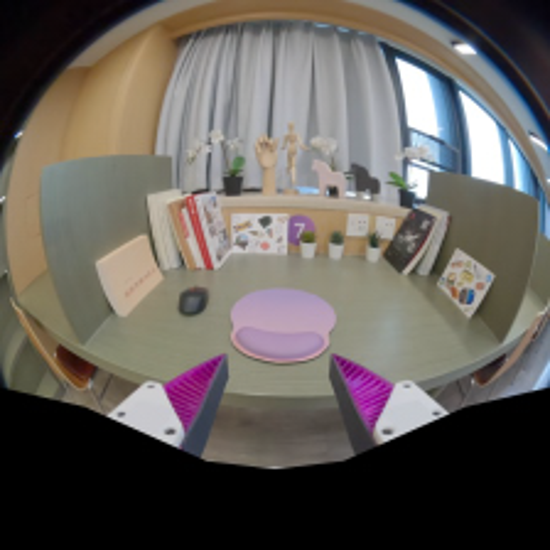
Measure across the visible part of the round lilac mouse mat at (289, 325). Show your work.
Physical size ≈ 20.9 cm
Opposite edges: (232, 325), (332, 325)
Size in pixels = 332 - 232 = 100 px
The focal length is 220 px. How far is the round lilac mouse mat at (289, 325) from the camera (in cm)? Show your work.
Depth = focal length · physical size / size in pixels = 220 · 20.9 / 100 = 46.0 cm
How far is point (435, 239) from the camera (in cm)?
58.9
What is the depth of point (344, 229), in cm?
78.0
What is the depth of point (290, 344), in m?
0.366
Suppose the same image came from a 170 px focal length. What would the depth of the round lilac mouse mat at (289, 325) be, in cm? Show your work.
Depth = focal length · physical size / size in pixels = 170 · 20.9 / 100 = 35.5 cm
